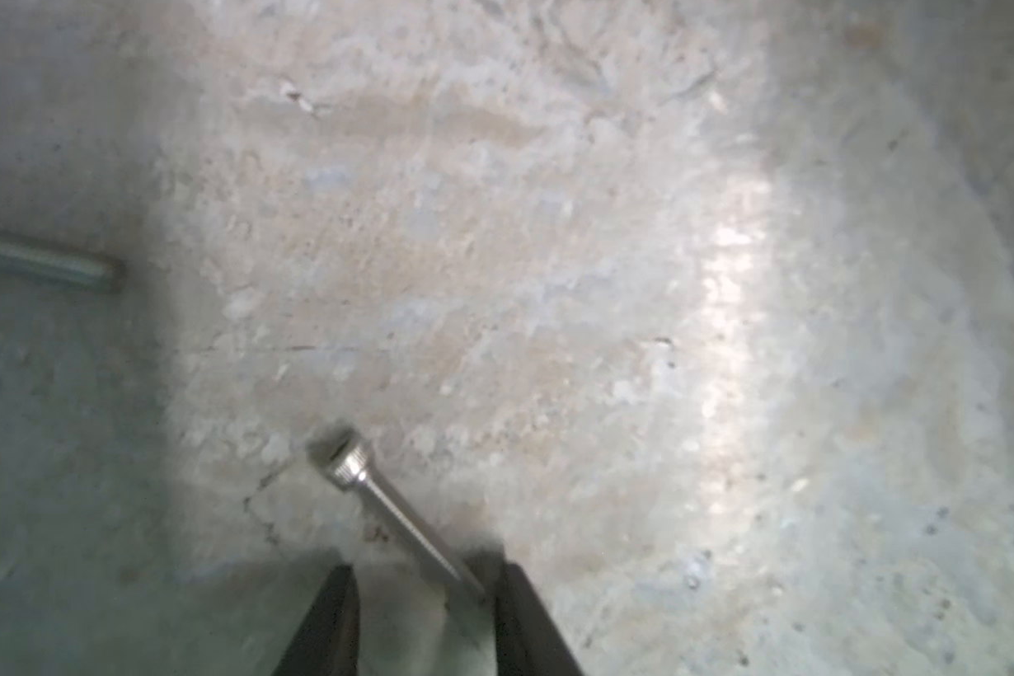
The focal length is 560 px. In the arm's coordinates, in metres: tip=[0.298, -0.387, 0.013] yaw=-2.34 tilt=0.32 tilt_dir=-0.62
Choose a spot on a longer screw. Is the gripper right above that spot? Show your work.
Longer screw: pixel (351, 471)
Where the gripper would land: (430, 574)
Offset right in the image ≈ -0.013 m
Offset up in the image ≈ 0.018 m
Image right, in the arm's axes = (cos(yaw), sin(yaw)) = (cos(-2.34), sin(-2.34)) = (-0.696, -0.718)
Image up, in the arm's axes = (-sin(yaw), cos(yaw)) = (0.718, -0.696)
Move = offset right * image right + offset up * image up = -0.013 * (-0.696, -0.718) + 0.018 * (0.718, -0.696) = (0.022, -0.003) m
Goal = tip + move = (0.298, -0.387) + (0.022, -0.003) = (0.320, -0.390) m
Distance to move = sqrt(0.022^2 + (-0.003)^2) = 0.022 m
Lined up (within 0.02 m)? 0.022 >= 0.02, so no
